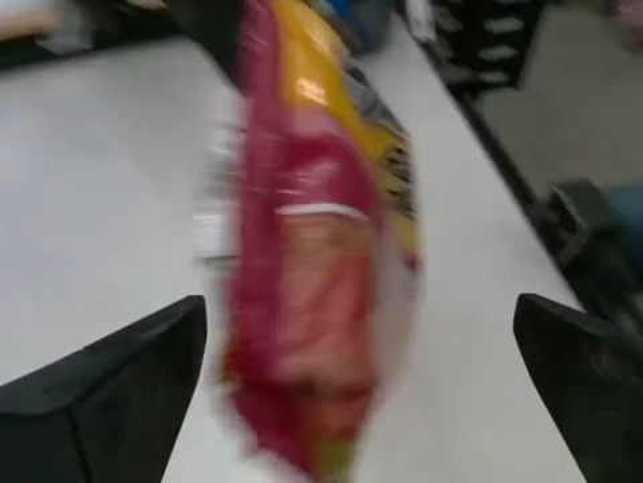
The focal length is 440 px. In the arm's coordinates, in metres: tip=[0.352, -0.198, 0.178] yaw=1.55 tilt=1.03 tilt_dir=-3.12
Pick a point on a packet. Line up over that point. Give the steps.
Packet: pixel (315, 281)
Spot straight below the gripper: (364, 321)
Error right in the image ≈ -0.010 m
Error up in the image ≈ -0.007 m, ignoring height (the point only appears above the landing spot because of the viewpoint)
Image right, in the arm's axes = (cos(yaw), sin(yaw)) = (cos(1.55), sin(1.55)) = (0.021, 1.000)
Image up, in the arm's axes = (-sin(yaw), cos(yaw)) = (-1.000, 0.021)
Move = error right × image right + error up × image up = -0.010 × (0.021, 1.000) + (-0.007) × (-1.000, 0.021) = (0.007, -0.010) m
New position = tip + move = (0.352, -0.198) + (0.007, -0.010) = (0.359, -0.208) m
Distance to move = √(0.007² + (-0.010)²) = 0.012 m
Lined up before the move (within 0.02 m)? 0.012 < 0.02, so yes
